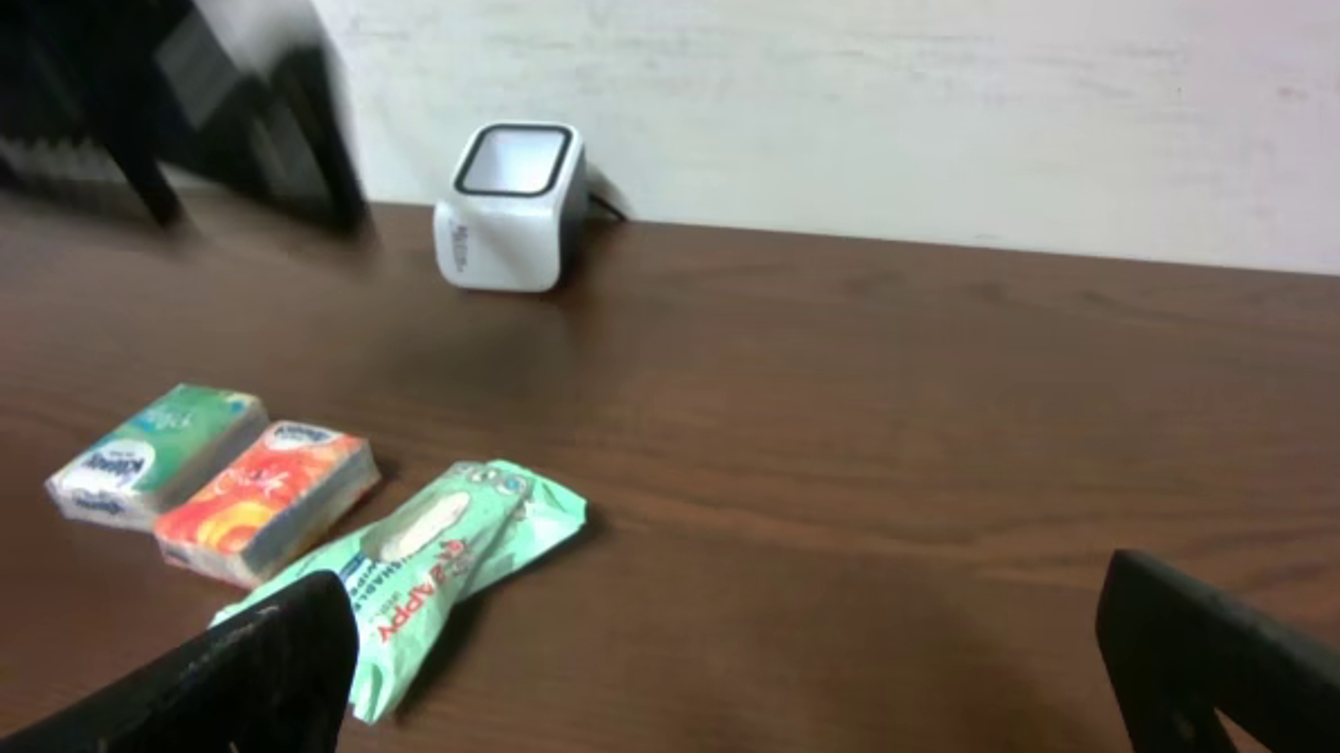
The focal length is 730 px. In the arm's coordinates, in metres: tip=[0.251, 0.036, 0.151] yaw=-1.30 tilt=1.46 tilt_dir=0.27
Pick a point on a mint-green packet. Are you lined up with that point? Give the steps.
Mint-green packet: at (491, 515)
Going straight down, the gripper lands: below the picture
Error right in the picture: about -0.090 m
Error up in the picture: about 0.157 m
Picture right, in the arm's axes = (cos(yaw), sin(yaw)) = (cos(-1.30), sin(-1.30)) = (0.267, -0.964)
Picture up, in the arm's axes = (-sin(yaw), cos(yaw)) = (0.964, 0.267)
Move = error right * picture right + error up * picture up = -0.090 * (0.267, -0.964) + 0.157 * (0.964, 0.267) = (0.127, 0.129) m
New position = tip + move = (0.251, 0.036) + (0.127, 0.129) = (0.378, 0.165) m
Distance to move = sqrt(0.127^2 + 0.129^2) = 0.181 m
Lined up (within 0.02 m)? 0.181 >= 0.02, so no
